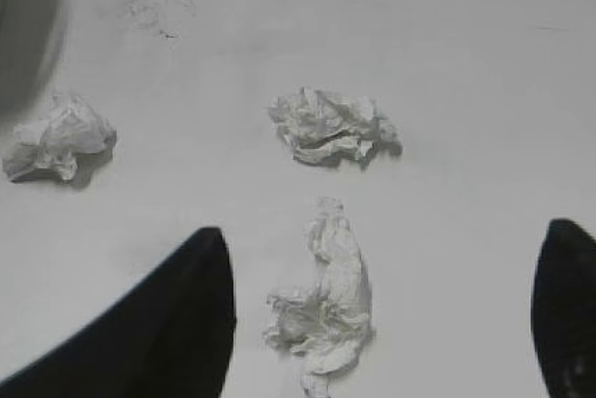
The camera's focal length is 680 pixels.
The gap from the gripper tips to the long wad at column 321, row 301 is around 0.188 m.
